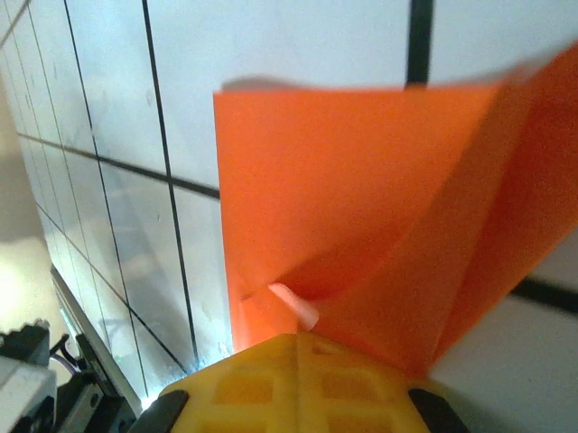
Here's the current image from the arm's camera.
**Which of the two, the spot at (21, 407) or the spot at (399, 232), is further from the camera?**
spot at (21, 407)

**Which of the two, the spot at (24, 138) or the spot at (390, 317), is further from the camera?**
spot at (24, 138)

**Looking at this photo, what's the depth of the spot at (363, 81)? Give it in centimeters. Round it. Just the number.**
6

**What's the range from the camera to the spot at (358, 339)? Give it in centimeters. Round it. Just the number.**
8

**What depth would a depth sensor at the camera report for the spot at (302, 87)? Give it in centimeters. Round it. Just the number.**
7

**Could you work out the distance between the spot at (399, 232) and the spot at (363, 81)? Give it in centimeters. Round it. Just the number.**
3

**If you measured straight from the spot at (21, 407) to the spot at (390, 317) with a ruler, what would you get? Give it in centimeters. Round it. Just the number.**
11

